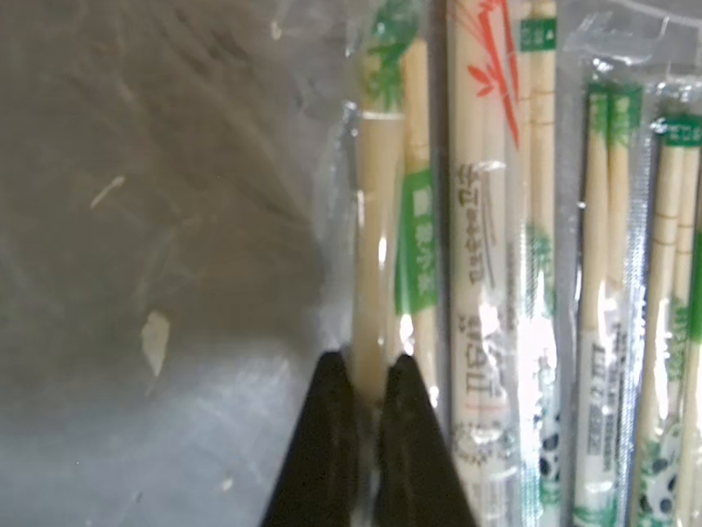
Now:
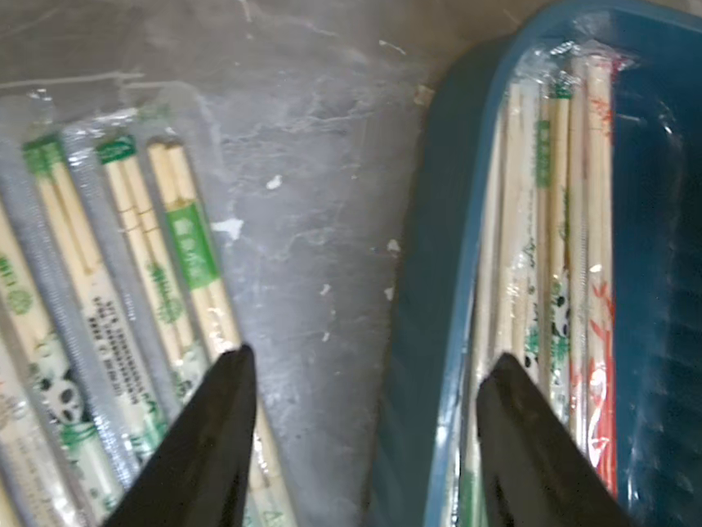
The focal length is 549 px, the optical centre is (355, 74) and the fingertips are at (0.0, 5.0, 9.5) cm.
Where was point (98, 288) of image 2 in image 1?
[619, 311]
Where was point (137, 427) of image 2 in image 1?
[596, 501]
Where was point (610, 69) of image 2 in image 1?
out of view
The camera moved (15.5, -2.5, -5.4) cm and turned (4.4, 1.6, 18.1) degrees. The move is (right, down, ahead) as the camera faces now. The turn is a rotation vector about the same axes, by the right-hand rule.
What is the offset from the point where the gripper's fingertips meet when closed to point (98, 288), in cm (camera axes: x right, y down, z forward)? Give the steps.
Match in image 1: (619, 311)
Lens distortion: small
With the camera's turn undone = (619, 311) rotated by (-4.4, -1.6, -18.1) degrees = (676, 264)
Parallax in x = 676 - 98 = 578 px
Pixels from centre = 676 - 355 = 321 px
Depth = (focal length × move right - pixels from centre × move ahead) / parallax = (549 × 15.5 - 321 × (-5.4)) / 578 = (8509.5 - (-1733.4)) / 578 = 10242.9 / 578 = 17.7 cm
Right of the camera ≈ -8.3 cm
Down from the camera ≈ 6.4 cm
From the fingertips = (right, down, depth) - fingertips = (-8.3, 6.4, 17.7) - (0.0, 5.0, 9.5) = (-8.3, 1.4, 8.2) cm
Between the fingers? no
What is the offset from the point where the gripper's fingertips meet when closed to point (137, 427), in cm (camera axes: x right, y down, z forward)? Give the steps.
Match in image 1: (596, 501)
Lens distortion: small
With the camera's turn undone = (596, 501) rotated by (-4.4, -1.6, -18.1) degrees = (724, 464)
Parallax in x = 724 - 137 = 587 px
Pixels from centre = 724 - 355 = 369 px
Depth = (focal length × move right - pixels from centre × move ahead) / parallax = (549 × 15.5 - 369 × (-5.4)) / 587 = (8509.5 - (-1992.6)) / 587 = 10502.1 / 587 = 17.9 cm
Right of the camera ≈ -7.1 cm
Down from the camera ≈ 10.8 cm
From the fingertips = (right, down, depth) - fingertips = (-7.1, 10.8, 17.9) - (0.0, 5.0, 9.5) = (-7.1, 5.8, 8.4) cm
Between the fingers? no
